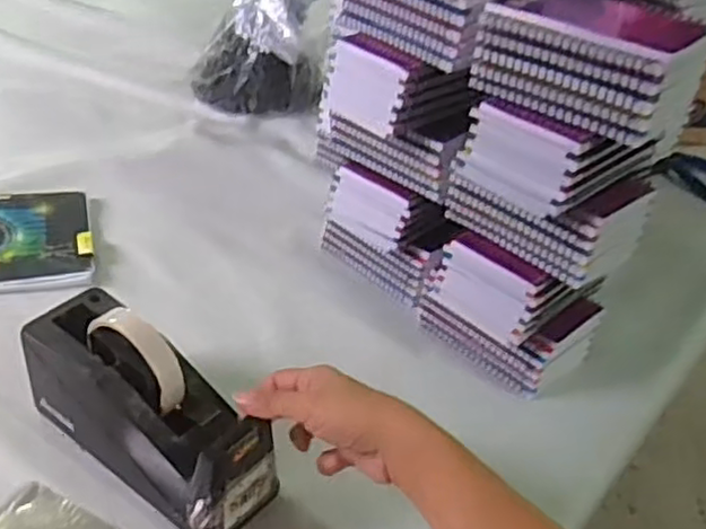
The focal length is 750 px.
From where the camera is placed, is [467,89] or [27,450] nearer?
[27,450]

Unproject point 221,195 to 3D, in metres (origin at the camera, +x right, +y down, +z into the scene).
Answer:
(-0.152, -0.074, 0.856)

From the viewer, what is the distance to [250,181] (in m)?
0.88

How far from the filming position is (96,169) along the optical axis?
2.834 feet

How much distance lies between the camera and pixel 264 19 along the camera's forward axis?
935mm

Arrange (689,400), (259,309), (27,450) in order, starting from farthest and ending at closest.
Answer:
(689,400) > (259,309) > (27,450)

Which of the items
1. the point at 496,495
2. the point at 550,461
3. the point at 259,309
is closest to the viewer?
the point at 496,495

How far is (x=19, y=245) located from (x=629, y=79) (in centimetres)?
54.6

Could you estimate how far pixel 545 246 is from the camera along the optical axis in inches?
24.13

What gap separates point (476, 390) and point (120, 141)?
547 millimetres

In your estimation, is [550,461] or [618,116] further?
[550,461]

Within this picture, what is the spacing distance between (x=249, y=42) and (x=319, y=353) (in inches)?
17.68

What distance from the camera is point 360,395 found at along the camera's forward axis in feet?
1.53

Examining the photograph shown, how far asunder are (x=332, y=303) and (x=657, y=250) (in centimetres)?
31.6

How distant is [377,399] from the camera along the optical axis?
0.46m

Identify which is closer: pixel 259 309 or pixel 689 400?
pixel 259 309

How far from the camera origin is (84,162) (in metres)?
0.88

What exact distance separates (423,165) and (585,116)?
0.499 feet

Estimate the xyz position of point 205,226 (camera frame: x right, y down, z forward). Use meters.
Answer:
(-0.163, -0.039, 0.812)

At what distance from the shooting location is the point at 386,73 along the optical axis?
2.082ft

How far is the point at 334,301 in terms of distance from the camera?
2.425 ft

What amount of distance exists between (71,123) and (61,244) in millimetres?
285

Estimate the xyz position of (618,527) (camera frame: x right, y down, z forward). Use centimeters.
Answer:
(51.3, 52.5, 151.0)
